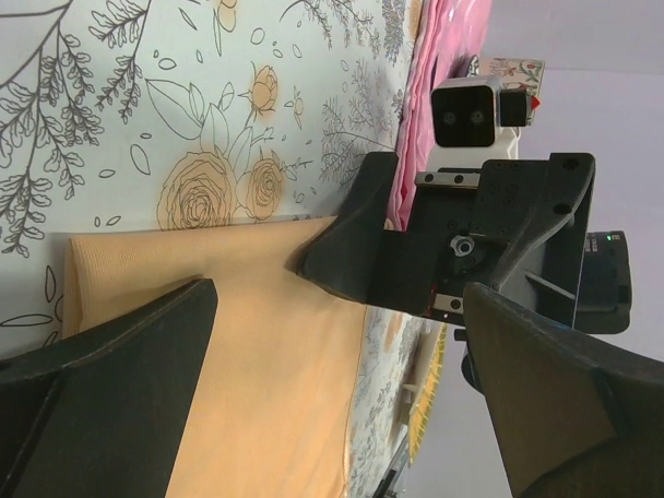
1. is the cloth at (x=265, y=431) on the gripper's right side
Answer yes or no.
no
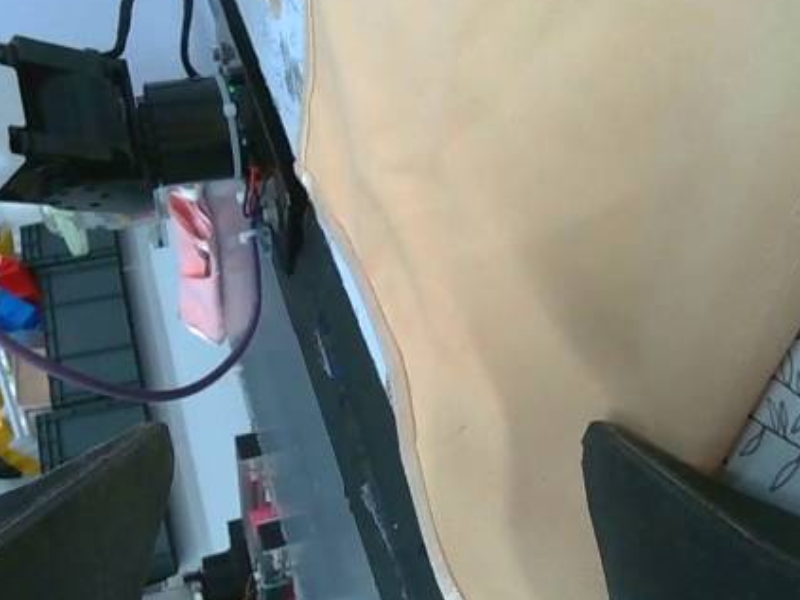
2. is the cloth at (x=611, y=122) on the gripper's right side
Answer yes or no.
yes
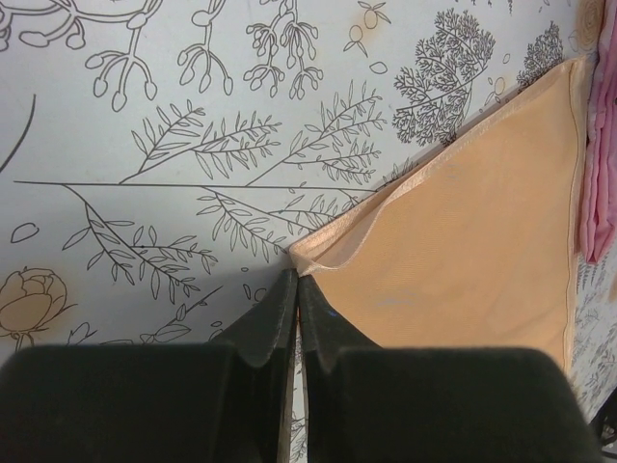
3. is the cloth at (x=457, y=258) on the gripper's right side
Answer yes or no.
yes
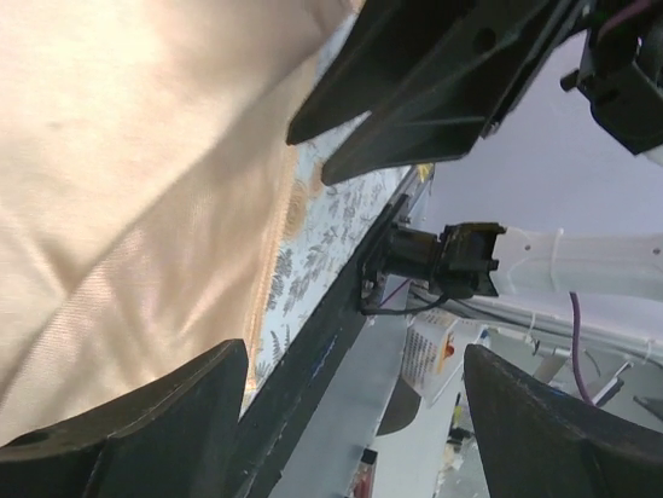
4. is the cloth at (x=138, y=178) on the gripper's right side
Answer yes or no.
no
